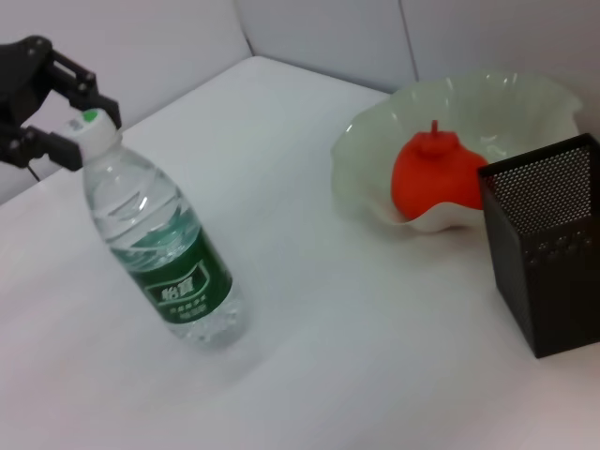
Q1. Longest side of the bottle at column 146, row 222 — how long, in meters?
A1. 0.216 m

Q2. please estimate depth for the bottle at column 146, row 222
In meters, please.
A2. 0.382 m

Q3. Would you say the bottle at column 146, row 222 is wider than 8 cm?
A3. no

